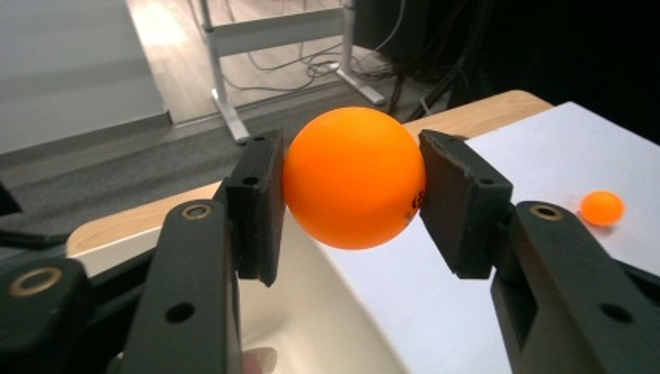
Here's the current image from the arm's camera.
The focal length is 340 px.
What's the range from the camera to the point at (193, 147)?
(A) 0.85 m (B) 1.59 m (C) 2.96 m
B
How far off is the point at (200, 80) from whoever took this picture?
(A) 2.07 m (B) 1.44 m (C) 1.00 m
A
What's the depth to the point at (637, 102)?
(A) 1.14 m (B) 1.93 m
A
Camera-to-point at (63, 187) range?
(A) 0.47 m (B) 2.36 m (C) 1.38 m (D) 0.81 m
C
What distance is the point at (189, 50) from the camera at?
(A) 1.57 m (B) 2.38 m
B
Give me the direct distance from the point at (92, 123) to the point at (280, 109).
(A) 0.43 m (B) 0.90 m
B
